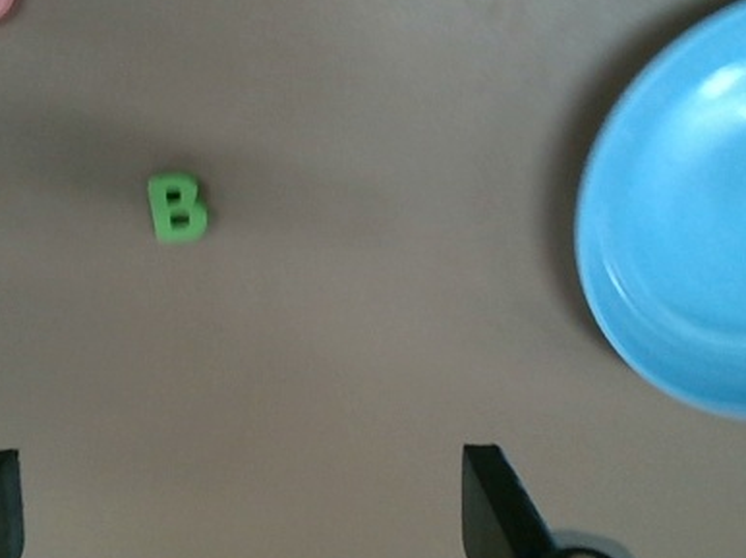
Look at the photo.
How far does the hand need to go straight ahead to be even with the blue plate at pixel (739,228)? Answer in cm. 17.7 cm in the pointing direction.
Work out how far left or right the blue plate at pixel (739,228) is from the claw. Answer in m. Looks like 0.217 m right.
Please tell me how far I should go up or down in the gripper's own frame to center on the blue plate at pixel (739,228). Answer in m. You'd move 0.021 m up.
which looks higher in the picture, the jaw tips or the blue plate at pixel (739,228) In the picture, the blue plate at pixel (739,228) appears higher than the jaw tips.
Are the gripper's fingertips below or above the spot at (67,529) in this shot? The gripper's fingertips appear above the spot at (67,529) in the shot.
